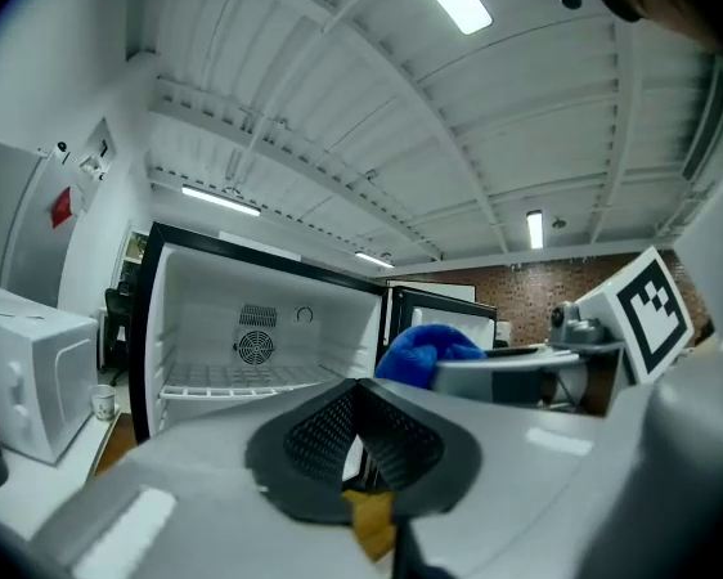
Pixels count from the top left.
How far off is pixel x=472, y=209 from whoever took this picture?
Answer:
Approx. 2.52 m.
I want to know how far pixel x=336, y=239 is from the camera.
Answer:
Approx. 4.19 m.
Along the viewing direction, how far away is pixel x=277, y=344?
Answer:
Approx. 0.45 m.
Give the depth of pixel x=242, y=216 relative to the camera.
Answer:
Approx. 3.20 m.
In this picture, how far from the camera is pixel x=421, y=215?
Answer:
Approx. 3.04 m.
Depth estimate for pixel x=420, y=296, please.
Answer:
Approx. 0.39 m.
Using depth, how far is pixel x=277, y=344 from pixel x=472, y=209?
Answer:
Approx. 3.07 m.
Give me the depth of pixel x=229, y=164.
Answer:
Approx. 2.05 m.
